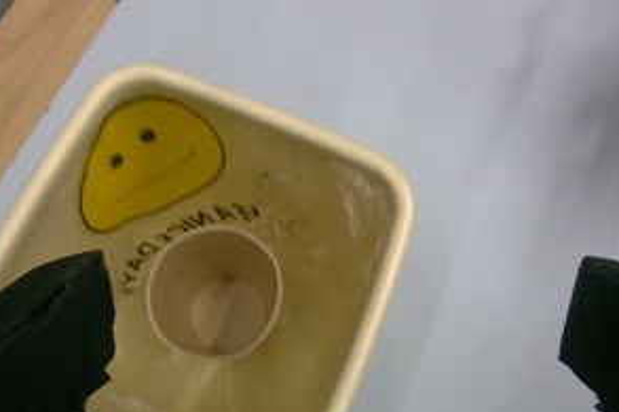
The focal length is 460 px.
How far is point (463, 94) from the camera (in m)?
0.385
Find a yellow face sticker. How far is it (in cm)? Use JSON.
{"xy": [151, 176], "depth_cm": 25.5}
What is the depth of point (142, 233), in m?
0.279
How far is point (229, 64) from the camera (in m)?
0.380
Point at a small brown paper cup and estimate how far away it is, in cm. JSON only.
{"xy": [212, 290], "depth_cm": 32.4}
